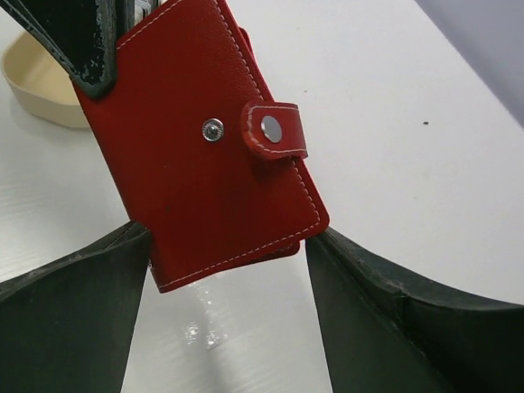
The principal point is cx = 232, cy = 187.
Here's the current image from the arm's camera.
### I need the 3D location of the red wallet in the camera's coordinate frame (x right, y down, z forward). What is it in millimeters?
(-1, 3, 135)

